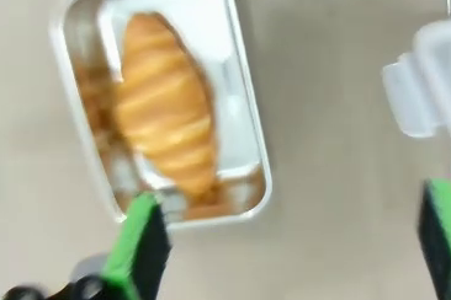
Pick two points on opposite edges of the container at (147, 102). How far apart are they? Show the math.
Real span ≈ 13.5 cm
Edges: (74, 118), (250, 81)
Span in the image = √((250 − 74)² + (118 − 81)²) = 180 px
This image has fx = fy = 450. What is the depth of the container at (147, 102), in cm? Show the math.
Distance = focal length × real span / span in the image = 450 × 13.5 / 180 = 33.8 cm
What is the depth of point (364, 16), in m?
0.328
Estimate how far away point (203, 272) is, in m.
0.397
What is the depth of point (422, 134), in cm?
22.0
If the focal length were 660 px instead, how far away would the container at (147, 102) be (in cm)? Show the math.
Distance = focal length × real span / span in the image = 660 × 13.5 / 180 = 49.5 cm
